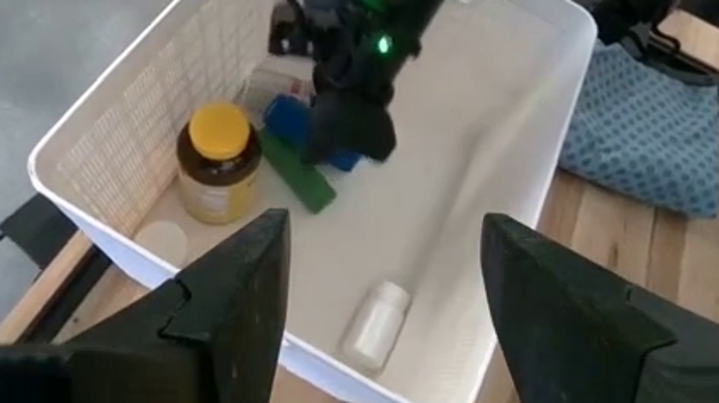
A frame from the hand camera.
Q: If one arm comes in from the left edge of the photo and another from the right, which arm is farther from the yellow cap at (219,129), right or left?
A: Right
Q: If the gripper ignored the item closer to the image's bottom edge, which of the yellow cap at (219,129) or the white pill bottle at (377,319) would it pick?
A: The yellow cap
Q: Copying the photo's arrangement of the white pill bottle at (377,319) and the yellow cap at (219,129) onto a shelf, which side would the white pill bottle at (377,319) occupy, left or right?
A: Right
